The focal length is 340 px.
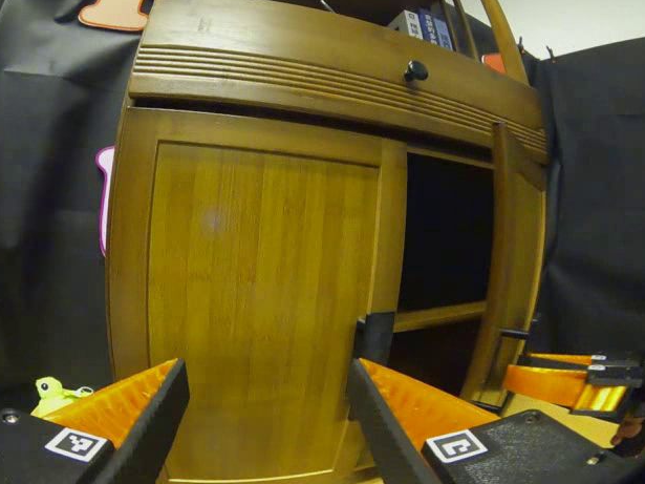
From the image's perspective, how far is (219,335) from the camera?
26.5cm

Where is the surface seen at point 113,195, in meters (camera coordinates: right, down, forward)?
(-0.159, -0.038, 0.218)

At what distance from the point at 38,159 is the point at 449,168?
645mm

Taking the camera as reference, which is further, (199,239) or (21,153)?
(21,153)

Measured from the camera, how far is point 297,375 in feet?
0.975

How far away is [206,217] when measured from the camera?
0.831 ft

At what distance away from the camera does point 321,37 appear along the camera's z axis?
0.277 m

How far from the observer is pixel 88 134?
0.483m

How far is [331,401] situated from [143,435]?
271mm

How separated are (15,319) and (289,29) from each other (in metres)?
0.687

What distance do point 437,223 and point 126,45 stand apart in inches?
26.79

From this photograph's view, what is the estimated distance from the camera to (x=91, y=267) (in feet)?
1.707

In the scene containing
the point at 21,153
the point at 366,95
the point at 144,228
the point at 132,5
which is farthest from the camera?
the point at 132,5

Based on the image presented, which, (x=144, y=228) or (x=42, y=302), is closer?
(x=144, y=228)

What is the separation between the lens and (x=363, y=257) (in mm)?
312

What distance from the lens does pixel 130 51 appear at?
492 millimetres

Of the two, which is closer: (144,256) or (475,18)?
(144,256)

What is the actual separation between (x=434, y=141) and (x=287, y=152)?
0.583 feet

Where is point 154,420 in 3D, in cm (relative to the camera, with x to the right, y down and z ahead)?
(-5.6, 7.5, 9.4)

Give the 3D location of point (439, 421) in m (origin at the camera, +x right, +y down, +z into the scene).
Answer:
(0.044, 0.073, 0.099)

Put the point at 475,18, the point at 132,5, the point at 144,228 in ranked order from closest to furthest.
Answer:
1. the point at 144,228
2. the point at 132,5
3. the point at 475,18

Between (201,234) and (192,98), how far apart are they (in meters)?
0.129

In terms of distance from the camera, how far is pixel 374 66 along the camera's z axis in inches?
11.77
